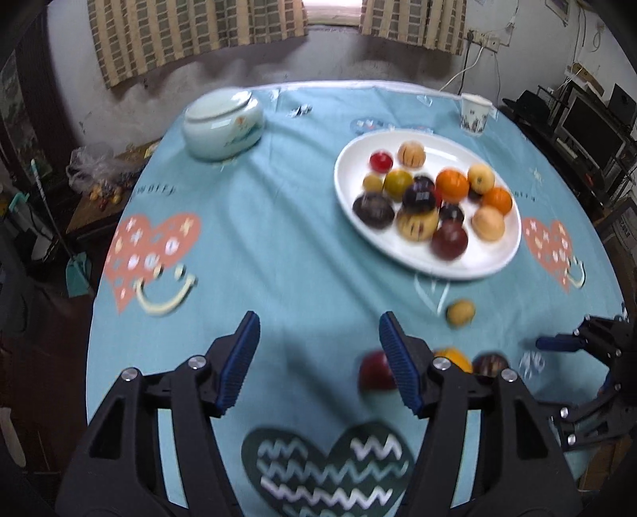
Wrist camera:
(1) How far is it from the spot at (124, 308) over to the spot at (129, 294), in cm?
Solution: Straight line: 1.8 cm.
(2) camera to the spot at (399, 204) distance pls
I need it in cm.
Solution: Around 27.5 cm.
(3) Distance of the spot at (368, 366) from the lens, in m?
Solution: Around 0.168 m.
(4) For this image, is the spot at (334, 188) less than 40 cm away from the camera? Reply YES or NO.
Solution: YES
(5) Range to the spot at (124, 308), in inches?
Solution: Estimated at 7.9 in.
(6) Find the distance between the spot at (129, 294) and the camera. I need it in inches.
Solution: 8.2 in.
